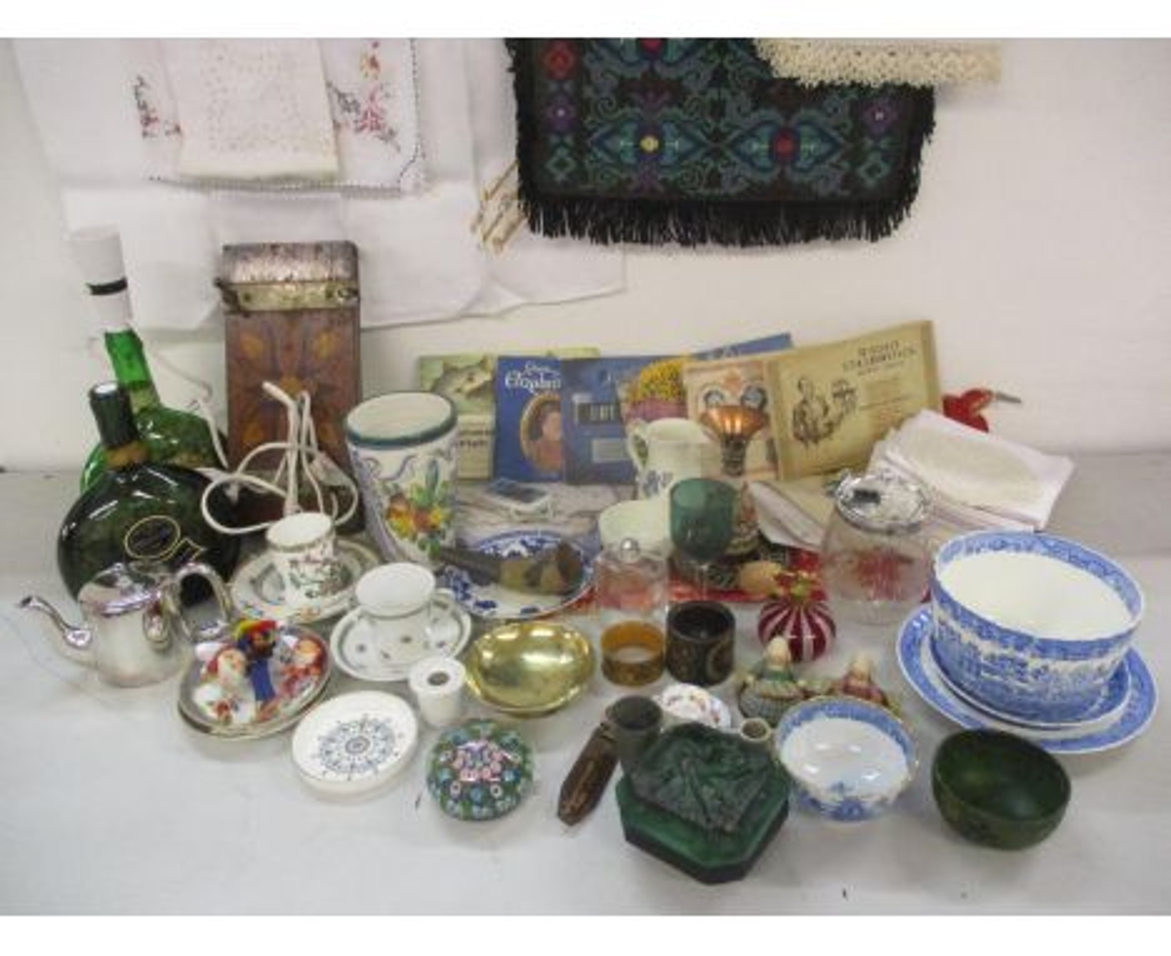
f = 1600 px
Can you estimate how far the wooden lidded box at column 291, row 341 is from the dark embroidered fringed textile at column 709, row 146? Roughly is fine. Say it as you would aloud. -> two feet
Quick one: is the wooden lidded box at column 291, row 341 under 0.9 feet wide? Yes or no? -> yes
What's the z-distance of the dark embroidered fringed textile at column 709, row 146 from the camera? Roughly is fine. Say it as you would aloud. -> six feet
